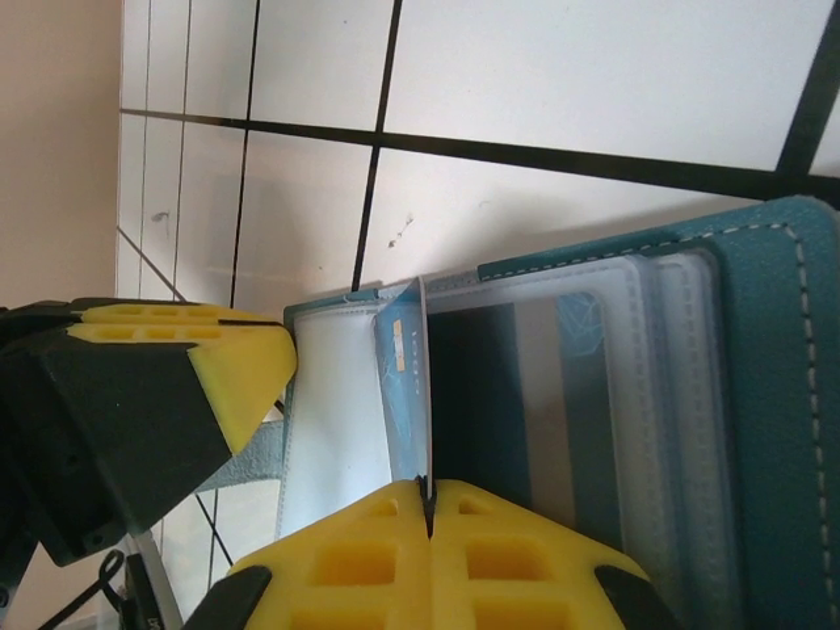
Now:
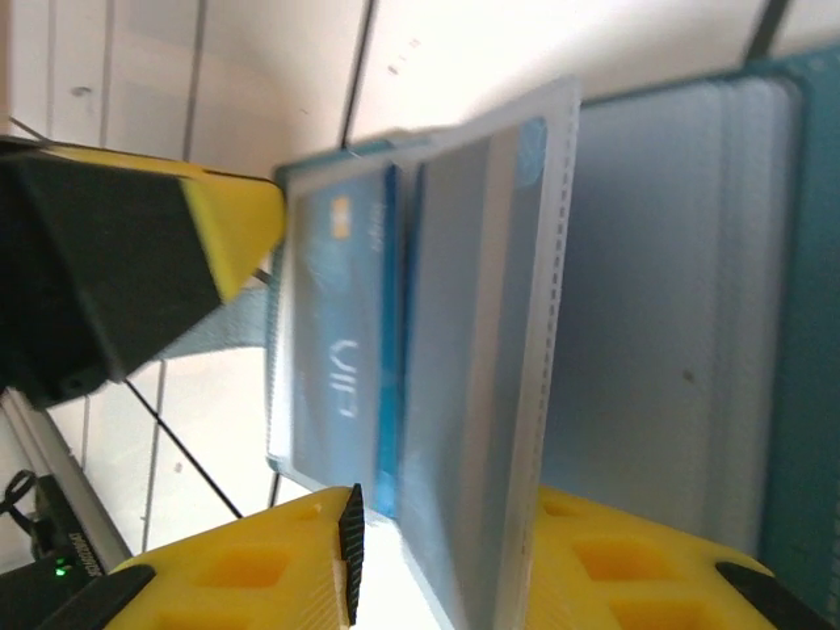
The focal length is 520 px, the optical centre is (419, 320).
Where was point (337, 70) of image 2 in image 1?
[345, 231]
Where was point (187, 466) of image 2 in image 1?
hidden
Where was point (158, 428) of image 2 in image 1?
[214, 538]
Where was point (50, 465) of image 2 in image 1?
[138, 544]
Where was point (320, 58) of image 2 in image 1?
[332, 217]
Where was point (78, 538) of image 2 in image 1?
[154, 624]
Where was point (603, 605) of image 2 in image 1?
on the gripper
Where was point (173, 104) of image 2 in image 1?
[224, 238]
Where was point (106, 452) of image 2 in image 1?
[178, 546]
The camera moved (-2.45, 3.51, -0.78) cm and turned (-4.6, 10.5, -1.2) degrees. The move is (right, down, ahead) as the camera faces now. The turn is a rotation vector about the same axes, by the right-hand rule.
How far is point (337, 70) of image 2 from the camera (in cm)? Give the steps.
Same point in image 1: (345, 231)
Lens distortion: small
With the camera's turn undone = (345, 231) rotated by (4.6, -10.5, 1.2) degrees = (244, 180)
Disparity in y = 180 − 70 = 110 px
Pixels from centre = 180 − 320 = -140 px
Depth = (focal length × move down − pixels from centre × move ahead) / disparity = (520 × 3.51 − (-140) × (-0.78)) / 110 = (1825.2 − 109.2) / 110 = 1716 / 110 = 15.6 cm
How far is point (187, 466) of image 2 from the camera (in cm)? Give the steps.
Same point in image 1: hidden, so can't triangulate
Depth by eye ≈ 24.0 cm
